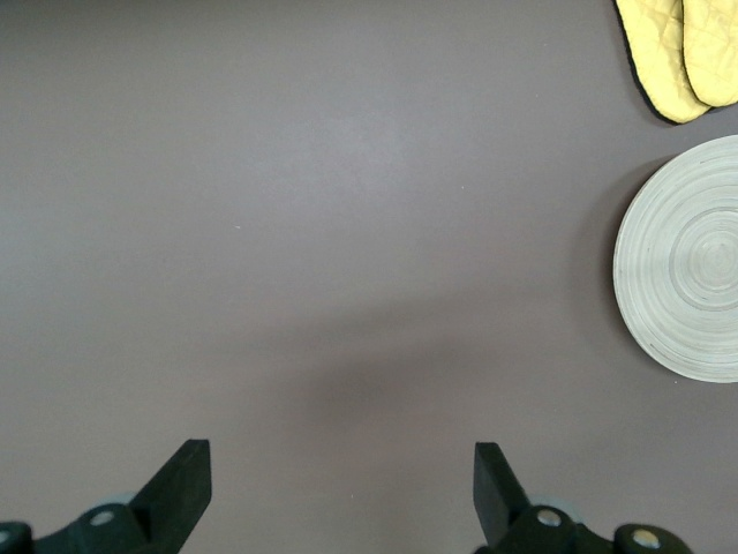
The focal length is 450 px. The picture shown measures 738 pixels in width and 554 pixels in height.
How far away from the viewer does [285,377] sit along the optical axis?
22.60 inches

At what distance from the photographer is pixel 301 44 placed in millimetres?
520

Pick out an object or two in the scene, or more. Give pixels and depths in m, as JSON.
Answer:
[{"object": "plate", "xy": [686, 277], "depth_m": 0.557}]

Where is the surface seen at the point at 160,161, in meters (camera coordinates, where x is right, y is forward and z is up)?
(-0.256, 0.536, 0.146)

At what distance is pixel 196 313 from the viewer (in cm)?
56.3

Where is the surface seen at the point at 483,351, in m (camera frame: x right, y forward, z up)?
(0.143, 0.575, -0.089)

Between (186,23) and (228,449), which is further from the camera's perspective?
(228,449)

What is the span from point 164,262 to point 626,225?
567 millimetres

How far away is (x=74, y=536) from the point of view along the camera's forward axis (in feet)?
0.327

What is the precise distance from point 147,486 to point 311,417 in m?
0.478

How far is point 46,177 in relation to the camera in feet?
1.760

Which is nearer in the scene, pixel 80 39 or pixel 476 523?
pixel 80 39

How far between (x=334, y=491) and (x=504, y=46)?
60.0 centimetres

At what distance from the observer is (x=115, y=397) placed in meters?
0.575

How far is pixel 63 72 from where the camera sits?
0.520 metres

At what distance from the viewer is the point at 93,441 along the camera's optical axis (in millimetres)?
582

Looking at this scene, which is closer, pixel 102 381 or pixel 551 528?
pixel 551 528

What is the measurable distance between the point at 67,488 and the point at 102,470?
5.4 cm
